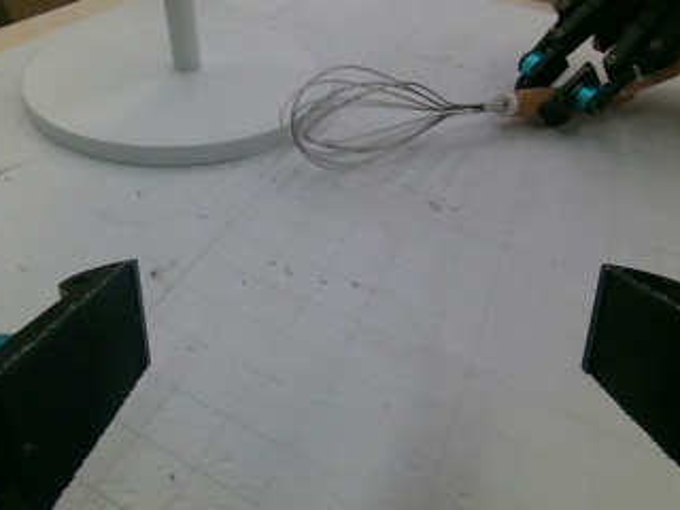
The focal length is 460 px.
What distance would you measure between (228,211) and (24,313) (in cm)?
9.9

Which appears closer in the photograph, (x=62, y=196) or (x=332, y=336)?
(x=332, y=336)

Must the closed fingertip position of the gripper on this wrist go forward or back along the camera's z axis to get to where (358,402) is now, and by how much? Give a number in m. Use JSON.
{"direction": "forward", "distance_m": 0.053}

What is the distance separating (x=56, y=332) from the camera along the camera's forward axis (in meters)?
0.066

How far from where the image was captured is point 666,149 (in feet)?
1.045

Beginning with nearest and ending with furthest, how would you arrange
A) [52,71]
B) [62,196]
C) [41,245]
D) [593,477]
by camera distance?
[593,477] < [41,245] < [62,196] < [52,71]

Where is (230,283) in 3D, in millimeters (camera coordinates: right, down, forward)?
(-48, 12, 199)

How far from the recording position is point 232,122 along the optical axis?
27.2 cm

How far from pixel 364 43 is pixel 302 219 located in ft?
0.786

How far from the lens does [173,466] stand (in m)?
0.144

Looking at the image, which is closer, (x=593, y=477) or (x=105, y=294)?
(x=105, y=294)

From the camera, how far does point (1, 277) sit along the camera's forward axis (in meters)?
0.188

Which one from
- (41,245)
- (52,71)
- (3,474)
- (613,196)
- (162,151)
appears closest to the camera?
(3,474)

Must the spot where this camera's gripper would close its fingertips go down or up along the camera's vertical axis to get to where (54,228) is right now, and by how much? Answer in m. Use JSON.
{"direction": "up", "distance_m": 0.020}

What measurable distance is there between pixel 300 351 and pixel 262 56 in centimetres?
25.0

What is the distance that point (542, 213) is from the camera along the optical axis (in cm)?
25.6

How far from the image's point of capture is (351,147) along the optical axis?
0.284 meters

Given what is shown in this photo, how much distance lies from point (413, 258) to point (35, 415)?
0.180 meters

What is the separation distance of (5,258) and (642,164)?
36.3cm

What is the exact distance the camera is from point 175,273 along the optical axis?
0.658 ft

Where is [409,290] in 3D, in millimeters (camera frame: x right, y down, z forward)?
(30, 16, 207)

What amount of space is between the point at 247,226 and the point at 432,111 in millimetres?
172

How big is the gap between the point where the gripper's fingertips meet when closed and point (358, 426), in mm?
70

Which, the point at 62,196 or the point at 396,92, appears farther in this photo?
the point at 396,92

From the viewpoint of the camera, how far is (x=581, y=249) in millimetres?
239

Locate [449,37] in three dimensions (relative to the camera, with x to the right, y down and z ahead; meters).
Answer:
(0.100, -0.200, 0.427)

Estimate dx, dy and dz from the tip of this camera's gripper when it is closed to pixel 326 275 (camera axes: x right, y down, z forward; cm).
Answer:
(-1.1, 0.2, 9.5)
